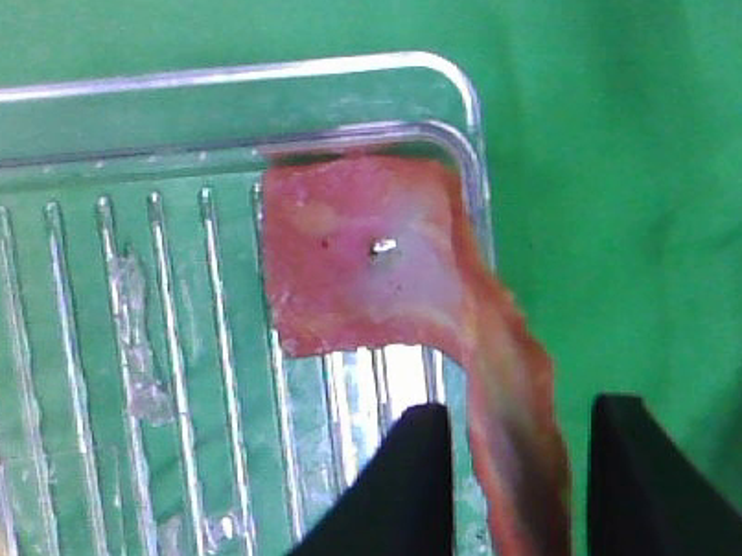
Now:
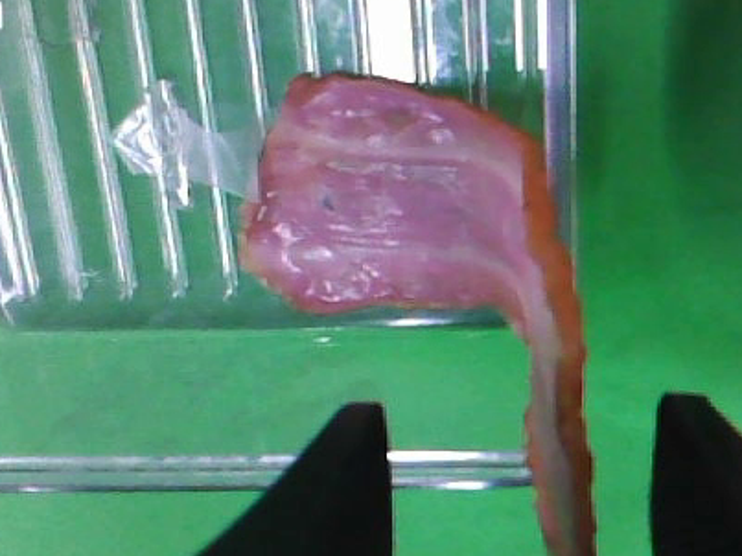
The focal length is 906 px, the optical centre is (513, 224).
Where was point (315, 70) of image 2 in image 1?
out of view
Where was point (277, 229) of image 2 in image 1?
out of view
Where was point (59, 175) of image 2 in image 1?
out of view
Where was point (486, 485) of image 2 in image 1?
out of view
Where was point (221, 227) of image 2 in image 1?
out of view
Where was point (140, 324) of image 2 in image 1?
out of view
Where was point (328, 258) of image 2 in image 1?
out of view
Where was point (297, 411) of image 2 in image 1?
out of view
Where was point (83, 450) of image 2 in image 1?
out of view
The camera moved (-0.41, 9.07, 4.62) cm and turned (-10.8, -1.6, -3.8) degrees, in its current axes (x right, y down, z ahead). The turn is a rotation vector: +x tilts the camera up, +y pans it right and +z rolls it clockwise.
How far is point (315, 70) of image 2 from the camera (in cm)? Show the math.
Same point in image 1: out of view, so can't triangulate
Depth by eye ≈ 17.9 cm
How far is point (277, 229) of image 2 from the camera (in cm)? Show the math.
Same point in image 1: out of view, so can't triangulate
Depth by eye ≈ 18.4 cm
